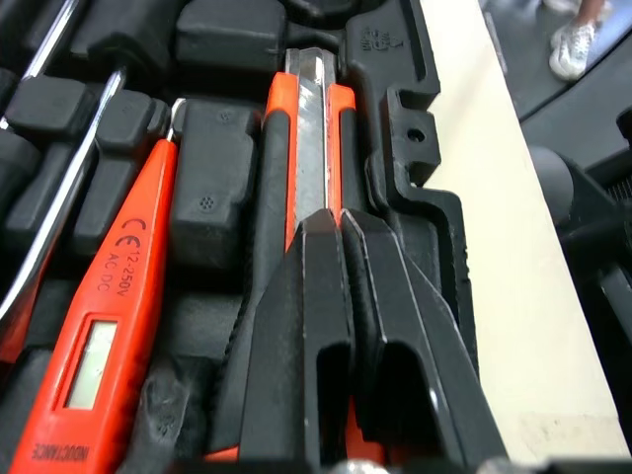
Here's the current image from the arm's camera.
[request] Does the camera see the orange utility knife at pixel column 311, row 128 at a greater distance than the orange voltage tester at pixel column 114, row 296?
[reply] Yes
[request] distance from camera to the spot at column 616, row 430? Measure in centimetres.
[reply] 9.7 cm
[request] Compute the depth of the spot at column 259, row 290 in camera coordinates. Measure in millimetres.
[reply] 92 mm
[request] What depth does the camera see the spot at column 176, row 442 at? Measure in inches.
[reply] 3.0 in
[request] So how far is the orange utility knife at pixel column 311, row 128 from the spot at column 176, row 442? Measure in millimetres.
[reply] 91 mm
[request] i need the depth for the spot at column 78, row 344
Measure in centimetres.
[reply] 8.2 cm
